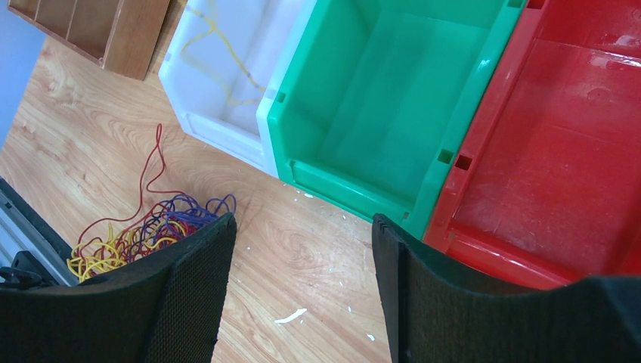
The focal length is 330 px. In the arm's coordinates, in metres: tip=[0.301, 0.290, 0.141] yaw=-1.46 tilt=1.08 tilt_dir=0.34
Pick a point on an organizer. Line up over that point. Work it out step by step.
Organizer: at (537, 218)
Spot straight below the gripper: (371, 227)
Gap right in the image ≈ 0.116 m
Gap up in the image ≈ 0.004 m
Image right, in the arm's axes = (cos(yaw), sin(yaw)) = (cos(-1.46), sin(-1.46)) = (0.111, -0.994)
Image up, in the arm's axes = (-sin(yaw), cos(yaw)) = (0.994, 0.111)
Move = gap right · image right + gap up · image up = 0.116 · (0.111, -0.994) + 0.004 · (0.994, 0.111) = (0.017, -0.115) m
Goal = tip + move = (0.301, 0.290) + (0.017, -0.115) = (0.318, 0.175) m
Distance to move = √(0.017² + (-0.115)²) = 0.116 m
Lined up to begin with (within 0.02 m)? 0.116 ≥ 0.02, so no
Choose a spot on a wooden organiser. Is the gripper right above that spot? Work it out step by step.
Wooden organiser: at (83, 26)
Spot straight below the gripper: (371, 227)
Gap right in the image ≈ -0.337 m
Gap up in the image ≈ 0.242 m
Image right, in the arm's axes = (cos(yaw), sin(yaw)) = (cos(-1.46), sin(-1.46)) = (0.111, -0.994)
Image up, in the arm's axes = (-sin(yaw), cos(yaw)) = (0.994, 0.111)
Move = gap right · image right + gap up · image up = -0.337 · (0.111, -0.994) + 0.242 · (0.994, 0.111) = (0.203, 0.362) m
Goal = tip + move = (0.301, 0.290) + (0.203, 0.362) = (0.504, 0.652) m
Distance to move = √(0.203² + 0.362²) = 0.415 m
Lined up (within 0.02 m)? 0.415 ≥ 0.02, so no
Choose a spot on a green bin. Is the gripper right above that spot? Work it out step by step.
Green bin: at (394, 60)
Spot straight below the gripper: (371, 227)
Gap right in the image ≈ 0.026 m
Gap up in the image ≈ 0.137 m
Image right, in the arm's axes = (cos(yaw), sin(yaw)) = (cos(-1.46), sin(-1.46)) = (0.111, -0.994)
Image up, in the arm's axes = (-sin(yaw), cos(yaw)) = (0.994, 0.111)
Move = gap right · image right + gap up · image up = 0.026 · (0.111, -0.994) + 0.137 · (0.994, 0.111) = (0.139, -0.011) m
Goal = tip + move = (0.301, 0.290) + (0.139, -0.011) = (0.440, 0.279) m
Distance to move = √(0.139² + (-0.011)²) = 0.139 m
Lined up (within 0.02 m)? 0.139 ≥ 0.02, so no
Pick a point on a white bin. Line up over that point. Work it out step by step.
White bin: at (215, 94)
Spot straight below the gripper: (371, 227)
Gap right in the image ≈ -0.146 m
Gap up in the image ≈ 0.129 m
Image right, in the arm's axes = (cos(yaw), sin(yaw)) = (cos(-1.46), sin(-1.46)) = (0.111, -0.994)
Image up, in the arm's axes = (-sin(yaw), cos(yaw)) = (0.994, 0.111)
Move = gap right · image right + gap up · image up = -0.146 · (0.111, -0.994) + 0.129 · (0.994, 0.111) = (0.112, 0.159) m
Goal = tip + move = (0.301, 0.290) + (0.112, 0.159) = (0.413, 0.449) m
Distance to move = √(0.112² + 0.159²) = 0.194 m
Lined up to begin with (within 0.02 m)? 0.194 ≥ 0.02, so no
